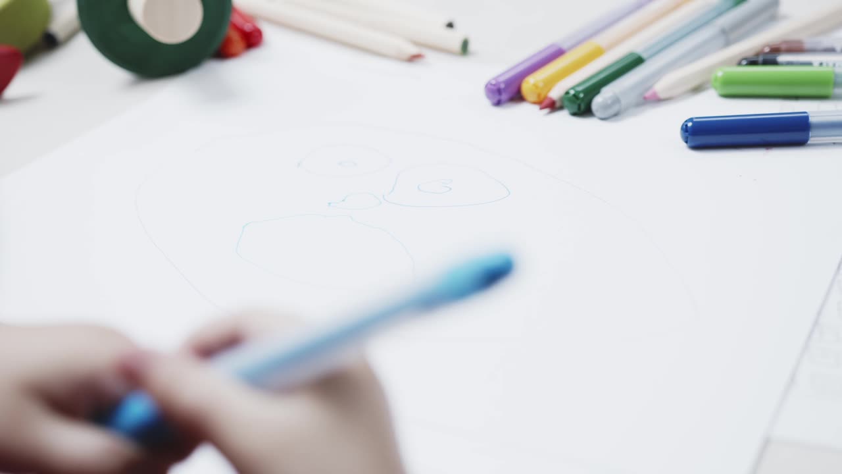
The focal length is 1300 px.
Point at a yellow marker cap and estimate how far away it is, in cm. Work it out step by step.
Position in the image: (558, 71)
Opposite edges: (521, 95), (598, 45)
Span in the image = sqrt((598 - 521)^2 + (95 - 45)^2) = 92 px
Actual span ≈ 3.2 cm
Distance = focal length * actual span / span in the image = 1300 * 3.2 / 92 = 45.2 cm
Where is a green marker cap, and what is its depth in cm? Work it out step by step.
Position in the image: (597, 83)
Opposite edges: (565, 108), (638, 54)
Span in the image = sqrt((638 - 565)^2 + (108 - 54)^2) = 91 px
Actual span ≈ 3.1 cm
Distance = focal length * actual span / span in the image = 1300 * 3.1 / 91 = 44.3 cm
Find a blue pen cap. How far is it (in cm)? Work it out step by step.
Position in the image: (747, 131)
Opposite edges: (681, 132), (809, 128)
Span in the image = sqrt((809 - 681)^2 + (132 - 128)^2) = 128 px
Actual span ≈ 4.0 cm
Distance = focal length * actual span / span in the image = 1300 * 4.0 / 128 = 40.6 cm
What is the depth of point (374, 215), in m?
0.378
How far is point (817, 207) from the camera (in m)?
0.371
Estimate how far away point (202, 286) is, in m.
0.347
